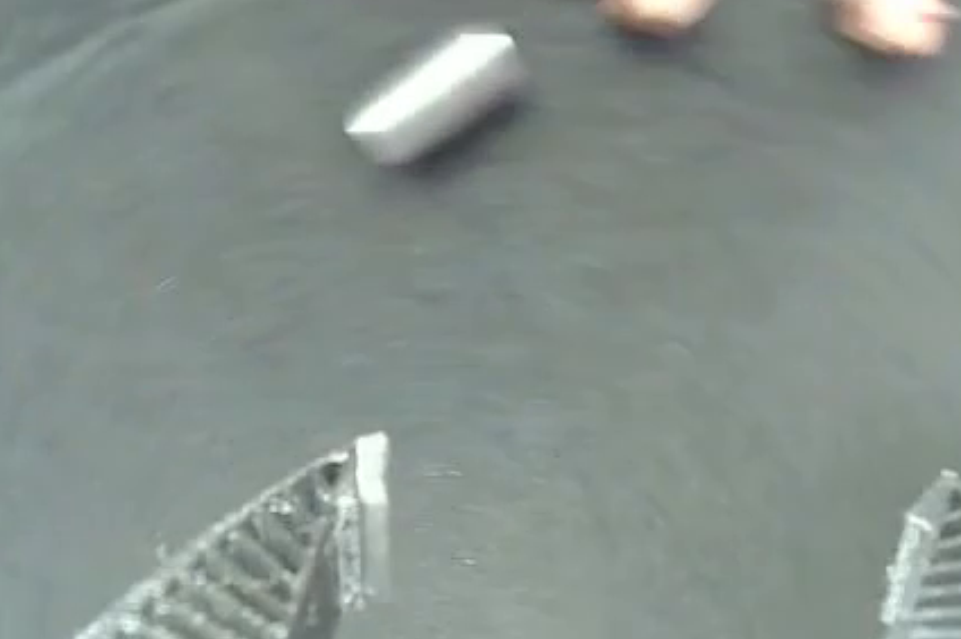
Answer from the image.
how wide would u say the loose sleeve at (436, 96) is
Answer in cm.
1.8 cm
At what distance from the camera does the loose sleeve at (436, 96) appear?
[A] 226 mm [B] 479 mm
[A]
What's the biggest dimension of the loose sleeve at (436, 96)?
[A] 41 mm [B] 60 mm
[A]
